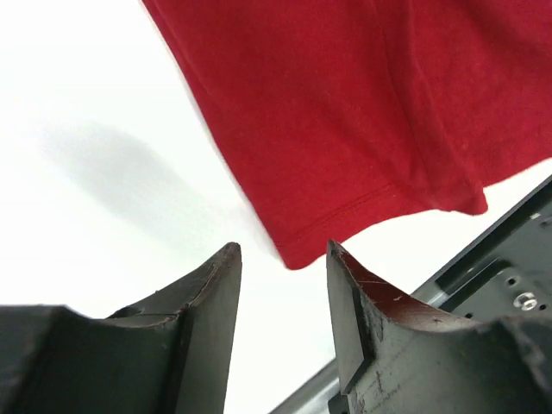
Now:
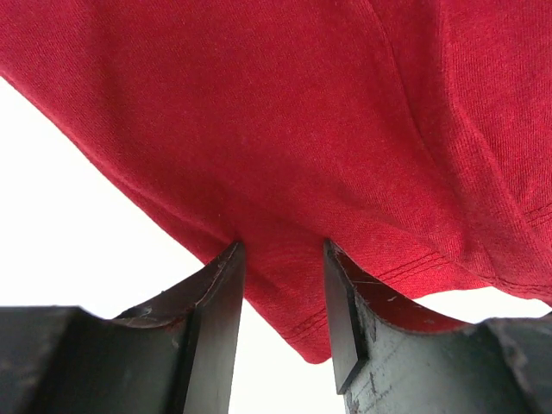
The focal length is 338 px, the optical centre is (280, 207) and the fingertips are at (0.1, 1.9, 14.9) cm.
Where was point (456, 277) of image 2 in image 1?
[405, 204]
